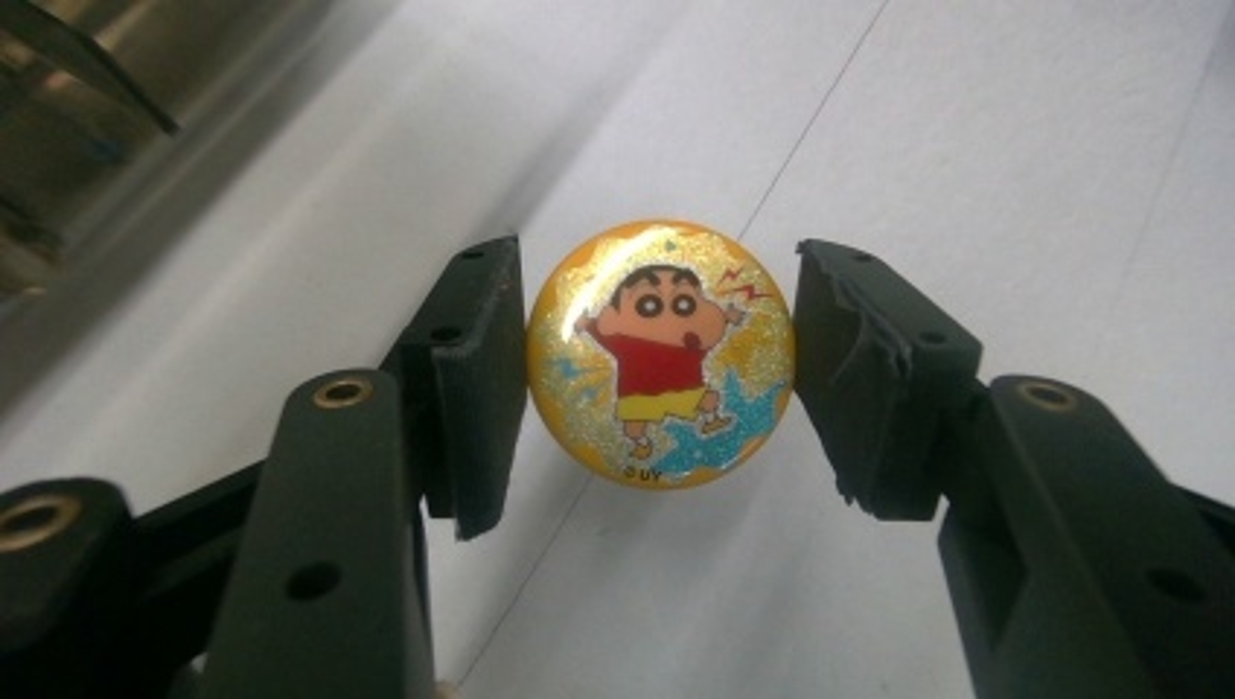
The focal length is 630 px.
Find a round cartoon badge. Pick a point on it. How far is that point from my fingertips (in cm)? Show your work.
Where the fingertips would meet: at (645, 322), depth ≈ 10.8 cm
Round cartoon badge: at (662, 327), depth ≈ 9.2 cm
Ahead = object depth - fingertip depth = 9.2 - 10.8 = -1.6 cm
Right of the fingertips ≈ 0.2 cm
Down from the fingertips ≈ 0.1 cm
Distance = sqrt(ahead^2 + right^2 + down^2) = sqrt((-1.6)^2 + 0.2^2 + 0.1^2) = 1.6 cm
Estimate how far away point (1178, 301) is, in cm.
16.5
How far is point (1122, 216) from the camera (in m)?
0.172
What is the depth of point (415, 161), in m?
0.164
